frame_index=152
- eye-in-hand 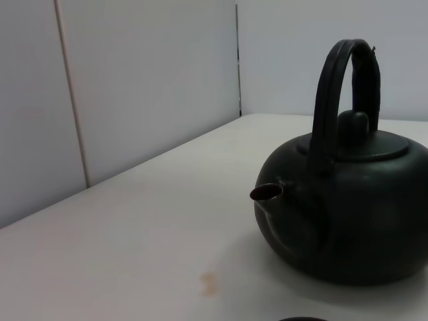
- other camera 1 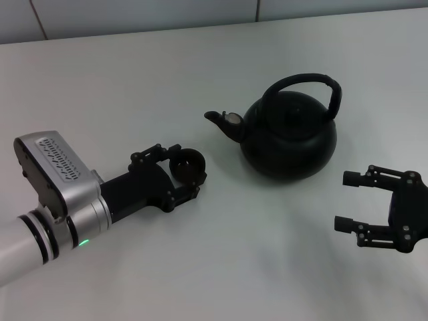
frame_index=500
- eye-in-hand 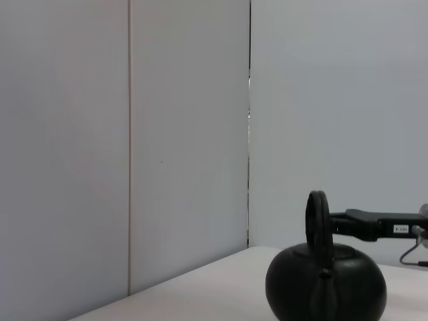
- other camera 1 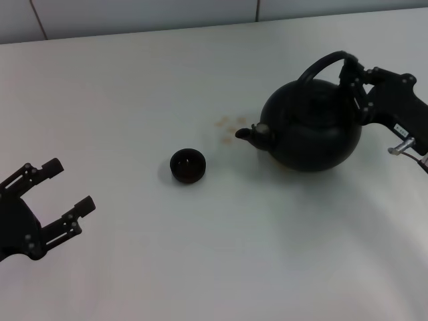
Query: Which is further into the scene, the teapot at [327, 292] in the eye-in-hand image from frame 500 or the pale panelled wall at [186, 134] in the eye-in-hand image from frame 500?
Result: pale panelled wall
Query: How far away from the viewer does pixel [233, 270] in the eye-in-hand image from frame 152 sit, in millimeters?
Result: 303
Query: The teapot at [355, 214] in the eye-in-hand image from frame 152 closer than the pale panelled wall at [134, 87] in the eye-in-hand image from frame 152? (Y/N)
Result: Y
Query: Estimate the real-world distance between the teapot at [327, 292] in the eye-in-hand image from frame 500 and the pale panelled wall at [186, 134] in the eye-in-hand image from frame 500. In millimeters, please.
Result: 419
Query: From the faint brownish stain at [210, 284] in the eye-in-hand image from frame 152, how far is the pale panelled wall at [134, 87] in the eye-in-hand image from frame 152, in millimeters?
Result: 324
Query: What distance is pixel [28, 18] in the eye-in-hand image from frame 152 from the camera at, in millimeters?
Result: 400
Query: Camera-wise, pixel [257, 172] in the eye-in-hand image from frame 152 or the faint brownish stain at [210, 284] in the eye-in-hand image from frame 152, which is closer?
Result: faint brownish stain at [210, 284] in the eye-in-hand image from frame 152
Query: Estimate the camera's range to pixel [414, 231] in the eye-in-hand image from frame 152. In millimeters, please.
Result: 243
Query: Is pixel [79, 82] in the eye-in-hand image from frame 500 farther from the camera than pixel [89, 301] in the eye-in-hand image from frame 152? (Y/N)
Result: Y
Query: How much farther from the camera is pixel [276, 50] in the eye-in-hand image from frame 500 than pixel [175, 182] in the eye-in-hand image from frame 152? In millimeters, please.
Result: 433
